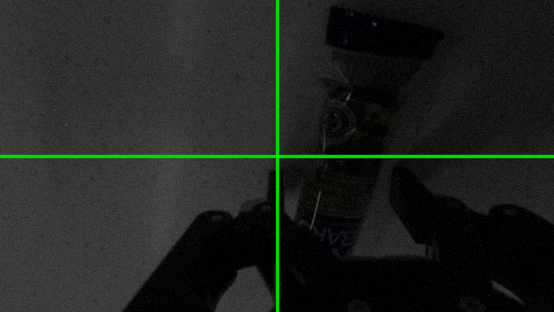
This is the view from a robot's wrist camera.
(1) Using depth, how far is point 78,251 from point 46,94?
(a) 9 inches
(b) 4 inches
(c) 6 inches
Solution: b
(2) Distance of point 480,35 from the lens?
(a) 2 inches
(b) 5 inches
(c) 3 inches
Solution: b
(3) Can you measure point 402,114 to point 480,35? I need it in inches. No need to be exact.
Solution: 2 inches
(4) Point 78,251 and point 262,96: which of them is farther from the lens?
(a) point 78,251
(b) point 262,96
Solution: a
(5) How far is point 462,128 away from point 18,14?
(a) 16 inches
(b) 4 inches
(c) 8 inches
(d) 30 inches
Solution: c
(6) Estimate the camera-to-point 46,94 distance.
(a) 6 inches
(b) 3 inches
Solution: a
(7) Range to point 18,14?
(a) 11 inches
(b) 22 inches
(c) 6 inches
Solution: c
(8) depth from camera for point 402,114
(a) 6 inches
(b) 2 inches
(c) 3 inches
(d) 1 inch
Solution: a
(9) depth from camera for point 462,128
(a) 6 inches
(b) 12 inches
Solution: a
